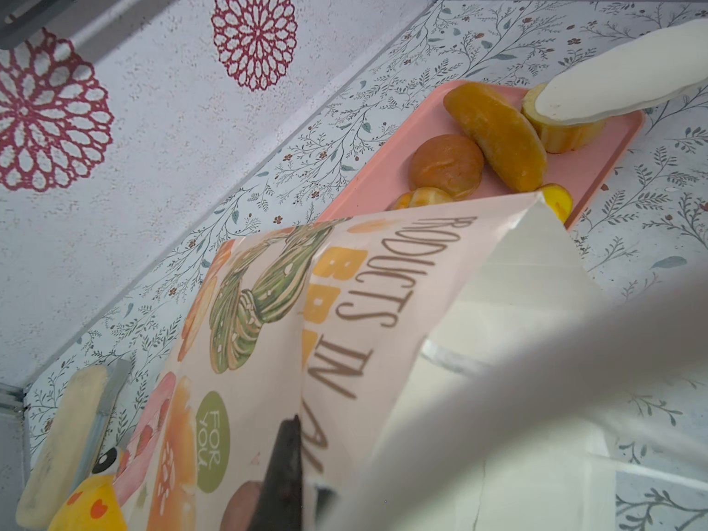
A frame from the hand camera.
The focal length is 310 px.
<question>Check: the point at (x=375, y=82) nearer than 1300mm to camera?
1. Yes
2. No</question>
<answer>1</answer>
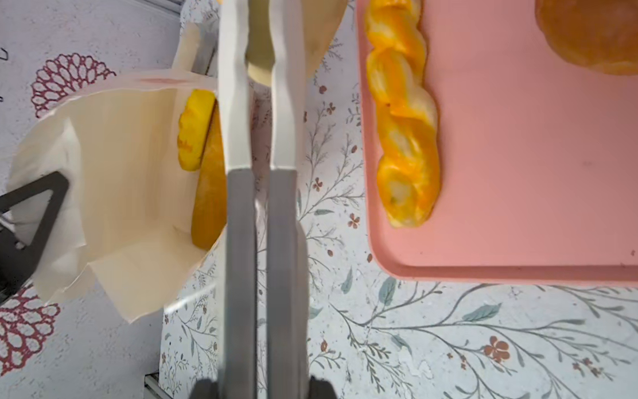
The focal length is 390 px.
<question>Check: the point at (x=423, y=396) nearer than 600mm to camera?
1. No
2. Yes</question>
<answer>2</answer>
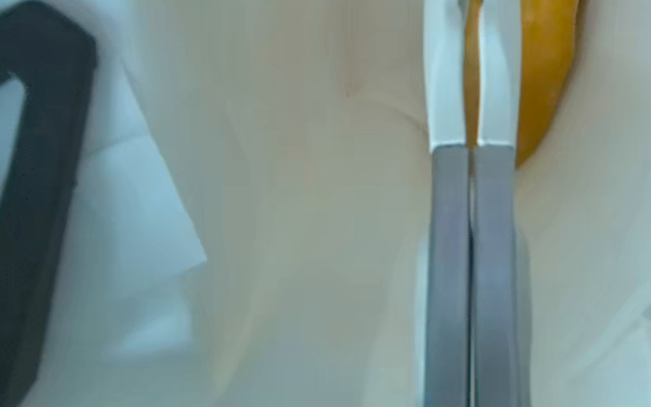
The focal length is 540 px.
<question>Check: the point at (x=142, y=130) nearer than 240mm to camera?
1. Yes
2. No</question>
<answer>1</answer>
